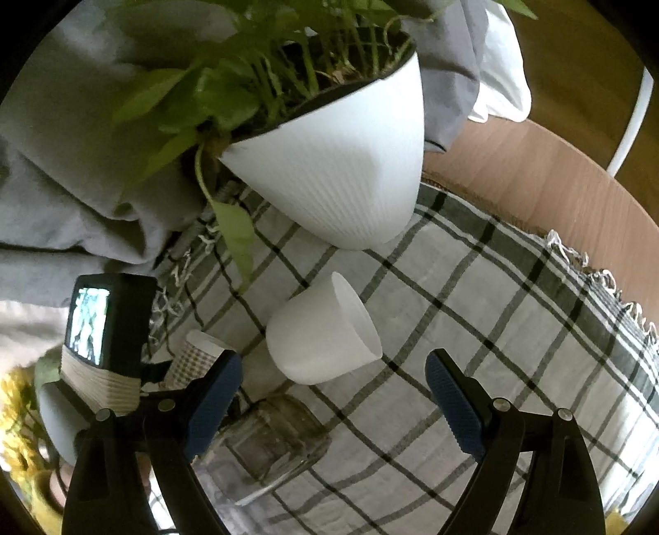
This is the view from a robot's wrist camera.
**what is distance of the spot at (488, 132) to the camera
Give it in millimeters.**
220 millimeters

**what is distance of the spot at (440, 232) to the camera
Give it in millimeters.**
200 millimeters

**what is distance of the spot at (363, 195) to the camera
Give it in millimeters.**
139 millimeters

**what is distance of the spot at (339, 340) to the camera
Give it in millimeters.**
148 millimeters

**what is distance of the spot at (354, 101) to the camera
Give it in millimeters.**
79 millimeters

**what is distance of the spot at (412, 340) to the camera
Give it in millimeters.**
183 millimeters

